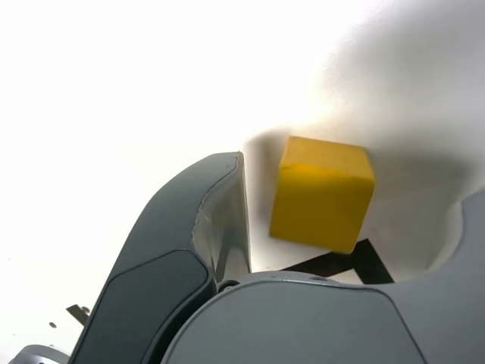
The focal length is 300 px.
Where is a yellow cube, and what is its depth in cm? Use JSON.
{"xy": [322, 194], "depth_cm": 12.5}
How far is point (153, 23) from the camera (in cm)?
15.0
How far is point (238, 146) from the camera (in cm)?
17.1
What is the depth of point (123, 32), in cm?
15.6
